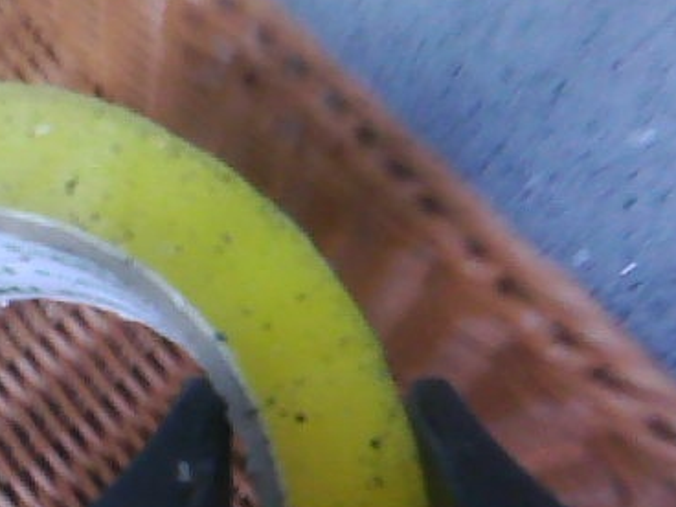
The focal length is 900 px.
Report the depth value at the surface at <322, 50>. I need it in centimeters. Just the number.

19.0

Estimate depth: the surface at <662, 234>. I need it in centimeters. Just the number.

24.2

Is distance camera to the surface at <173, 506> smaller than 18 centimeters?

yes

